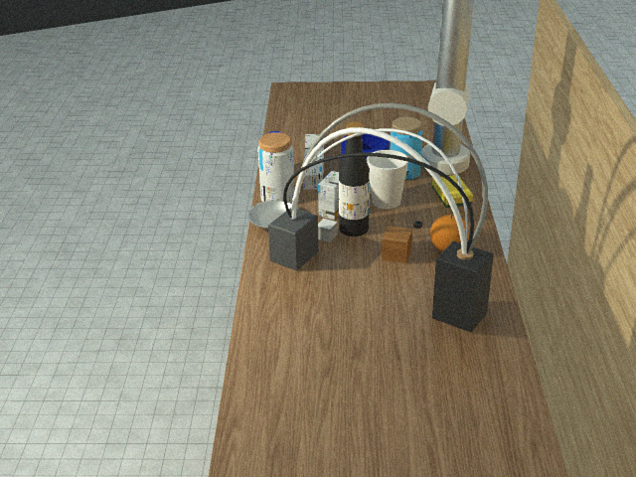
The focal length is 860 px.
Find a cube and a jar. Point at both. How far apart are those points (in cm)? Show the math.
Cube: pixel (397, 244), depth ≈ 162.6 cm
Jar: pixel (275, 166), depth ≈ 176.5 cm
Gap in the image plane ≈ 28.4 cm
Depth gap = 176.5 - 162.6 = 13.9 cm
Distance = √(gap in the image plane² + depth gap²) = √(28.4² + 13.9²) = 31.6 cm
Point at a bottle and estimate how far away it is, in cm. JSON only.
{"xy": [354, 188], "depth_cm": 166.5}
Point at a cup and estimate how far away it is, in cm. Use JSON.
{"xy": [387, 179], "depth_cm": 176.2}
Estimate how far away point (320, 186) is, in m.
1.751
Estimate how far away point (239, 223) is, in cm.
304.2
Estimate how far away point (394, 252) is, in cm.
163.7
